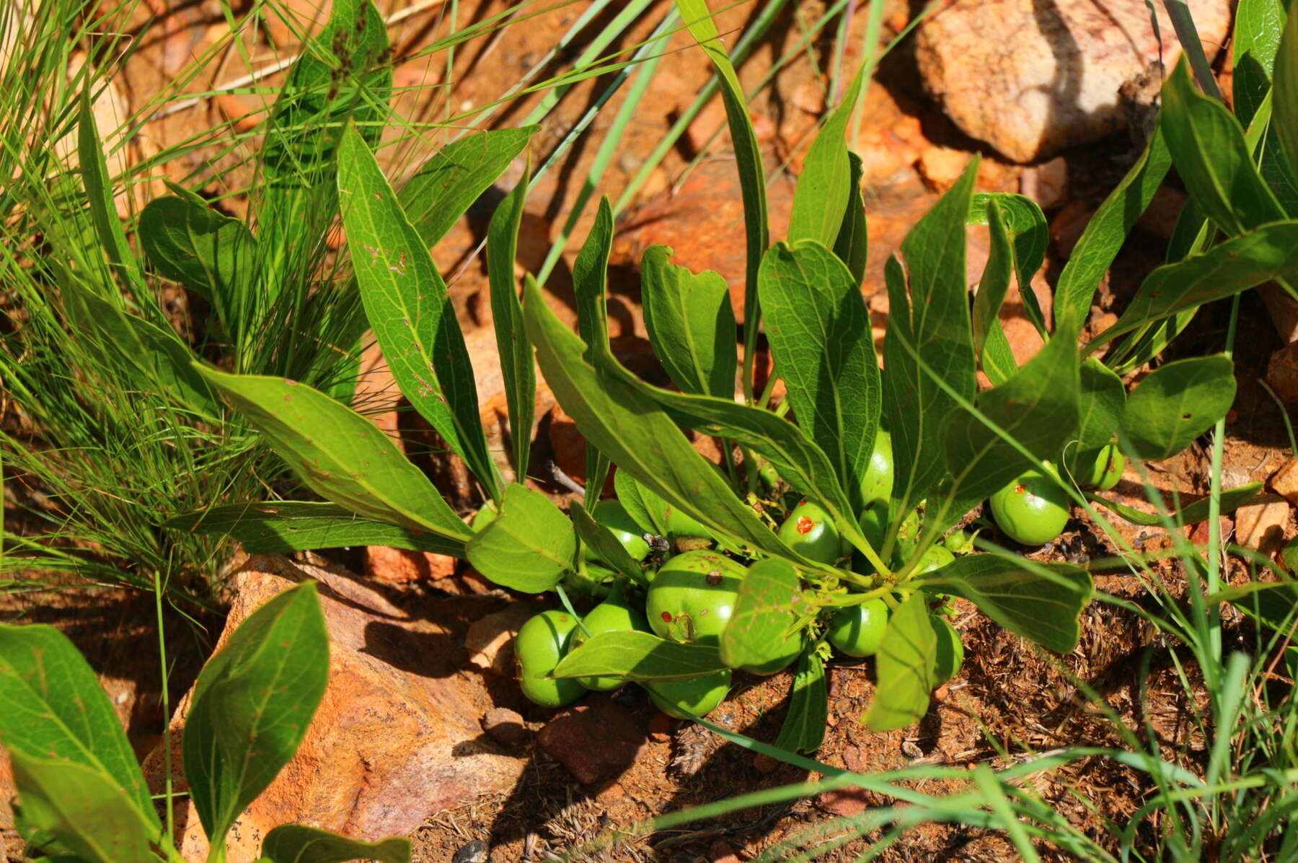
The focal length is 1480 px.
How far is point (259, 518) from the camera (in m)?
0.31
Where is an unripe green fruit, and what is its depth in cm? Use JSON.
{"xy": [609, 623], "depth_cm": 31.0}
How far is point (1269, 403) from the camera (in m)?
0.34
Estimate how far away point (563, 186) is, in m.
0.45
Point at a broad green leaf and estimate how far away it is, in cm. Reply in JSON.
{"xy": [410, 308], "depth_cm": 30.6}
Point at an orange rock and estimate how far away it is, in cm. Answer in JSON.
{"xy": [407, 564], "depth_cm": 38.2}
